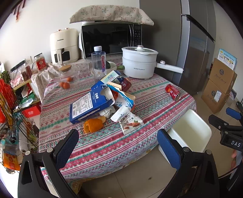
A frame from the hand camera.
Query: What is the depth value of the torn blue carton at pixel [89, 103]? Spell it out.
Result: Thirty-one centimetres.
Query: Which object, the orange peel at pixel [93, 125] or the torn milk pack at pixel [124, 100], has more distance to the camera?
Result: The torn milk pack.
Query: What is the distance between the camera and the white snack wrapper at pixel [129, 121]? Spell it out.
Result: Thirty-two centimetres.
Query: depth of the surface at [90, 50]
Spell it out.
Result: Fifty-four centimetres.
